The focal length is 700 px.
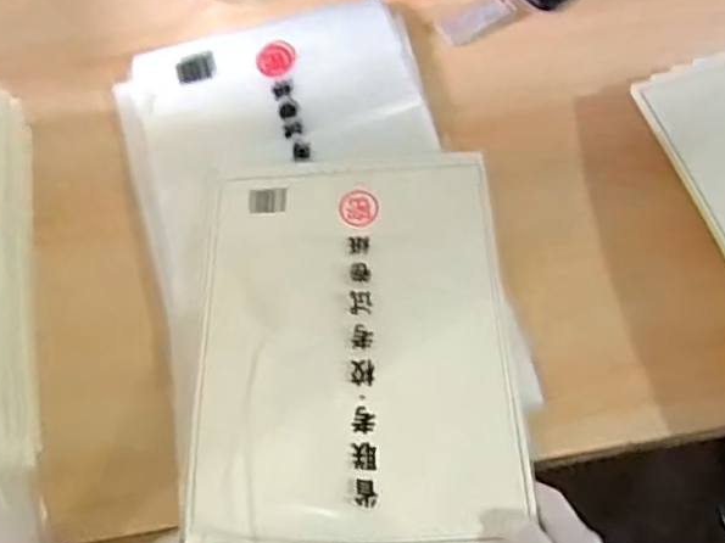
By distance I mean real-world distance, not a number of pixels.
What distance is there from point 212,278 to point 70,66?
334 millimetres

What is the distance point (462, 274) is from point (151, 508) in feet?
1.06

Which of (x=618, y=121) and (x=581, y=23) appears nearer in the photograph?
(x=618, y=121)

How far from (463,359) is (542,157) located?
245 millimetres

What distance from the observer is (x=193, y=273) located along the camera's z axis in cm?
64.5

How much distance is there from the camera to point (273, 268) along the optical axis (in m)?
0.64

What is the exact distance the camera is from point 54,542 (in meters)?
0.56

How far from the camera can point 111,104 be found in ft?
2.46

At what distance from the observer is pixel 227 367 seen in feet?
1.91

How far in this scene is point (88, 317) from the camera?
0.64 metres

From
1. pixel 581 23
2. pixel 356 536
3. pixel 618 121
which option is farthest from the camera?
pixel 581 23

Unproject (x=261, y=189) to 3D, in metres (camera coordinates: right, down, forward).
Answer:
(-0.097, -0.079, 0.674)

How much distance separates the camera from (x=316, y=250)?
0.64 metres

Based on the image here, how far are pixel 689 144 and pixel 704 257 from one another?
0.372ft

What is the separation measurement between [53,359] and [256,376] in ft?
0.62

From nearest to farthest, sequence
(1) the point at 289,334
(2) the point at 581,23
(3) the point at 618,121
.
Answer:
(1) the point at 289,334 < (3) the point at 618,121 < (2) the point at 581,23

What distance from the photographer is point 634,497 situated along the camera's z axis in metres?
1.33

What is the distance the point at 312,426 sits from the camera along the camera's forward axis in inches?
22.27

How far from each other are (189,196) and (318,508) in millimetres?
320

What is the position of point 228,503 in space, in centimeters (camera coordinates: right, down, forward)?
(-9.6, 16.7, 51.3)

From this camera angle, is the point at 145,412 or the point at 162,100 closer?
the point at 145,412

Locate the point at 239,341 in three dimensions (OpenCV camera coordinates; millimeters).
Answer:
(-104, 59, 598)
